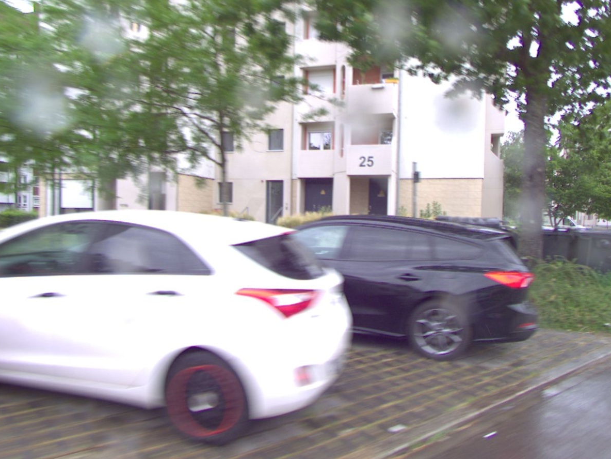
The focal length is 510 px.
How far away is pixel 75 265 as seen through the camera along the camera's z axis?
12.1 feet

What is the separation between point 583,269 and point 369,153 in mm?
14966

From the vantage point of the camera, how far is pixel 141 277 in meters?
3.54

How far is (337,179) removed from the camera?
80.0ft

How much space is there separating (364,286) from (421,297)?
25.9 inches

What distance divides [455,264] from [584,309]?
10.7ft

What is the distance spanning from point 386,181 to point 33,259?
22.1 m

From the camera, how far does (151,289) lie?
3.47 meters

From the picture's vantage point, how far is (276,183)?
2804 cm

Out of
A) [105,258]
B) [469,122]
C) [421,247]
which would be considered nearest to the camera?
[105,258]

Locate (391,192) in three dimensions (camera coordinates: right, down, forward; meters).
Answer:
(3.80, -1.60, 22.88)

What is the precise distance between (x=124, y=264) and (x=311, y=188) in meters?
22.6

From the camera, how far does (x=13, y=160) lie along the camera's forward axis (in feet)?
42.4

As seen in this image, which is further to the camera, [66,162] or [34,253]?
[66,162]

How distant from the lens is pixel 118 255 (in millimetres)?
3703

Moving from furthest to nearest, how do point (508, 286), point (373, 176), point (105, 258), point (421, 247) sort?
point (373, 176) → point (421, 247) → point (508, 286) → point (105, 258)

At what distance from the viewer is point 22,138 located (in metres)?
10.8

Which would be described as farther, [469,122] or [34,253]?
[469,122]

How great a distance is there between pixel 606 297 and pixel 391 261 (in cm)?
408

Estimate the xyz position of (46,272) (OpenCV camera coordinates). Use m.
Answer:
(-1.95, 0.31, 3.82)

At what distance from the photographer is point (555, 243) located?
33.5 feet

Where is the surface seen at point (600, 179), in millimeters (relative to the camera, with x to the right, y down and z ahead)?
(14791, -2393, 26038)

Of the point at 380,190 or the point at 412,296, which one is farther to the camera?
the point at 380,190
